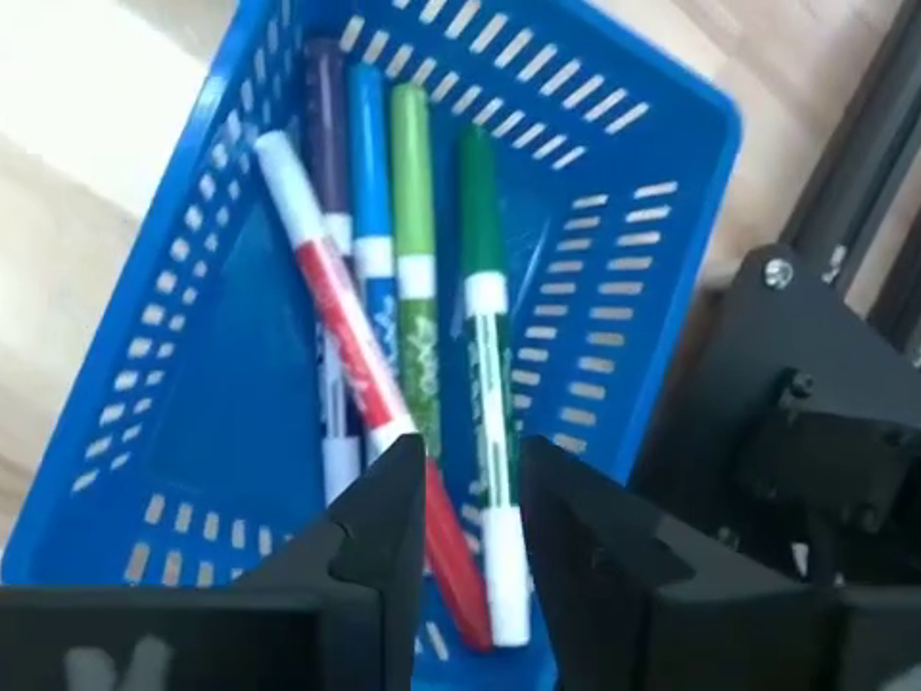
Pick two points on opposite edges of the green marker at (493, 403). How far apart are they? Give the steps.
Actual size ≈ 13.6 cm
Edges: (473, 127), (511, 645)
Apparent size = sqrt((511 - 473)^2 + (645 - 127)^2) = 519 px
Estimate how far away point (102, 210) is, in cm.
16.0
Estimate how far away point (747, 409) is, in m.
0.196
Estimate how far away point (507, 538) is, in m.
0.144
